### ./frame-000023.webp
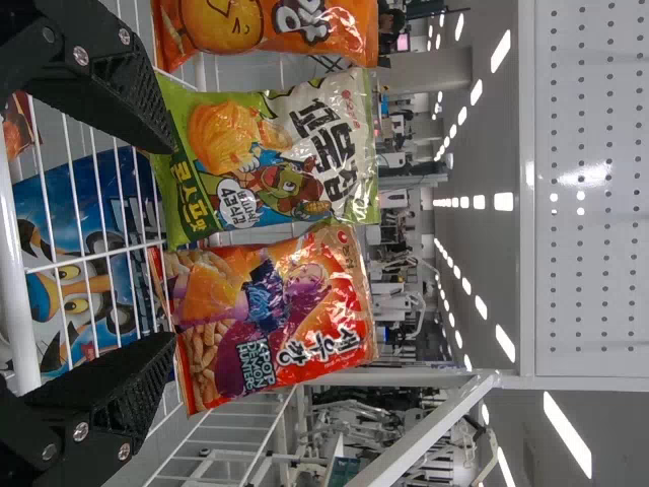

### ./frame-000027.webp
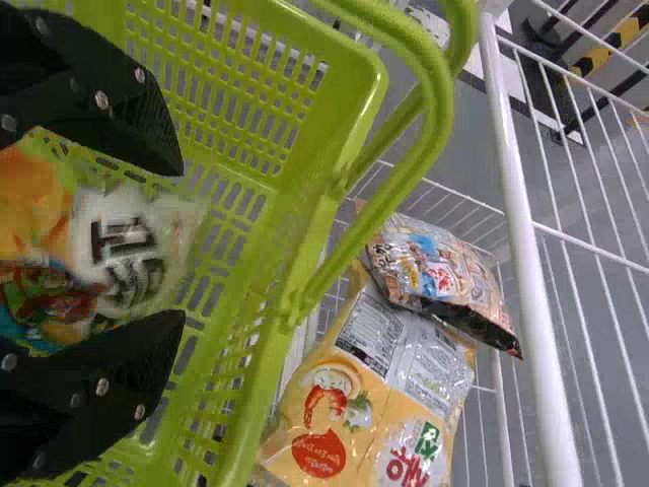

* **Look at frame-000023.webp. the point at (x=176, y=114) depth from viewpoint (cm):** 35
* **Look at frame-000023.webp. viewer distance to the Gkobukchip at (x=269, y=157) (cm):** 36
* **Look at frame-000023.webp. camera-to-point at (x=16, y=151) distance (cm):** 44
